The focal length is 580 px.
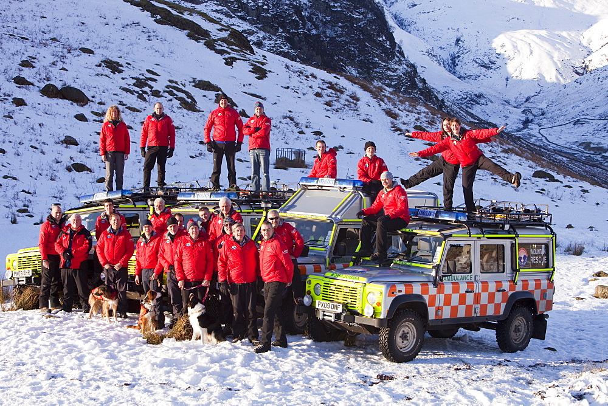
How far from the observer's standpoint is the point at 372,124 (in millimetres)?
40969

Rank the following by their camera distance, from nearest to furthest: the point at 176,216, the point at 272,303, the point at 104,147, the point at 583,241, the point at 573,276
the point at 272,303 < the point at 176,216 < the point at 104,147 < the point at 573,276 < the point at 583,241

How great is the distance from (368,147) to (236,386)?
617cm

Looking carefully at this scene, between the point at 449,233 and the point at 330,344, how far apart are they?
2676 millimetres

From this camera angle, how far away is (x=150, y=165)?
14039mm

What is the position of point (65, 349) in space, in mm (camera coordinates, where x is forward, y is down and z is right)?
(8531, 2149, -3493)

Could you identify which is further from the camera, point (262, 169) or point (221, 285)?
point (262, 169)

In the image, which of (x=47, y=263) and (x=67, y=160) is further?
(x=67, y=160)

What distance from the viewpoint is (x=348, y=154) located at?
32438 mm

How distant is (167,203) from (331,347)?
4998 millimetres

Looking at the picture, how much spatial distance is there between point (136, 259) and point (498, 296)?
20.8 ft

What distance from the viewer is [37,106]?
90.0ft

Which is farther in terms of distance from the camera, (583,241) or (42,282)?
(583,241)

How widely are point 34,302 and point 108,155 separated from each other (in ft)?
13.7

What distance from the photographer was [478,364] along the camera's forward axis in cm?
914

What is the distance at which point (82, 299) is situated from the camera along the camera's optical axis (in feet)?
36.2

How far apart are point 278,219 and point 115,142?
6588mm

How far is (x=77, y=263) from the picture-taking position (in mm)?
10680

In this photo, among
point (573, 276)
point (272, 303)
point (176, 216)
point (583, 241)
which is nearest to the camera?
point (272, 303)

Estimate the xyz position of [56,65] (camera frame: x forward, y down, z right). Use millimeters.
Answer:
(32562, -7693, -13807)

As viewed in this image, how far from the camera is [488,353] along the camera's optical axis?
10211 millimetres

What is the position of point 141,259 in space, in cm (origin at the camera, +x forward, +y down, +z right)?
(1024, 100, -285)

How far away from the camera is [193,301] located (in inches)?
357
